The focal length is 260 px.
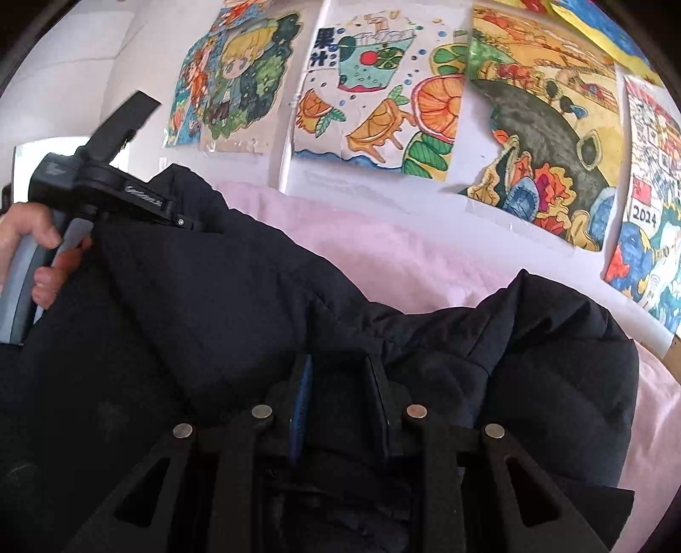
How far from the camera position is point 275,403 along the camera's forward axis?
0.081m

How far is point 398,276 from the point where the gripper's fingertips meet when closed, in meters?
0.117

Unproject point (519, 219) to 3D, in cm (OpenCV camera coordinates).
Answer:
(24.8, -10.4, 27.8)

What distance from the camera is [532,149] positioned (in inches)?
9.12

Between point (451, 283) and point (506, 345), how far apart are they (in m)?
0.122

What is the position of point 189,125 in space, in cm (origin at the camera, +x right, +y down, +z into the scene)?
(-39.7, -46.0, 50.4)

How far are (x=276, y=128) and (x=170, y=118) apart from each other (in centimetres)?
50.1

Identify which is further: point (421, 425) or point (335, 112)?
point (335, 112)

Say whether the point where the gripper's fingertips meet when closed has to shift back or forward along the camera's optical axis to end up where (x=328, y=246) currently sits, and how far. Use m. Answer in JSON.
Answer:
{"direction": "forward", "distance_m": 0.099}

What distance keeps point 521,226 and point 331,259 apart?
0.889ft

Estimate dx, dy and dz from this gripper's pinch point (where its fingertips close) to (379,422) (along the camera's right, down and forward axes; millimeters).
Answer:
(13, 4, -53)

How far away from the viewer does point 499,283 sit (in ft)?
0.860

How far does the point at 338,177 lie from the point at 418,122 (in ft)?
0.499

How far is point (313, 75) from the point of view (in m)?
0.327

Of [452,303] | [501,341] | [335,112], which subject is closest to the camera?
[501,341]

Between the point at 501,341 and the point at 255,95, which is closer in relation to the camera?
the point at 501,341

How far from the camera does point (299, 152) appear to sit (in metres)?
0.391

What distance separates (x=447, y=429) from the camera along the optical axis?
0.070 m

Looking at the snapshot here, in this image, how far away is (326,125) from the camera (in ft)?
1.141

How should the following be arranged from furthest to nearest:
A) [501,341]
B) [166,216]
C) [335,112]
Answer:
[335,112]
[166,216]
[501,341]

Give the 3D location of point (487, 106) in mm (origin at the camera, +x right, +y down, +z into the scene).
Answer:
(205, -258, 237)

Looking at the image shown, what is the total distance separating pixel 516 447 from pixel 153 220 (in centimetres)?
23.2

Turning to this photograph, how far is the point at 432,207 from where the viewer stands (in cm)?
33.1

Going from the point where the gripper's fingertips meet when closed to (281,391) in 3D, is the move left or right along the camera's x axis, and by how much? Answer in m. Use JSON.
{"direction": "left", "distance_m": 0.021}

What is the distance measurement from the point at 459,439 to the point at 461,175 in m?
0.337

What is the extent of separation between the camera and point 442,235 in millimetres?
339
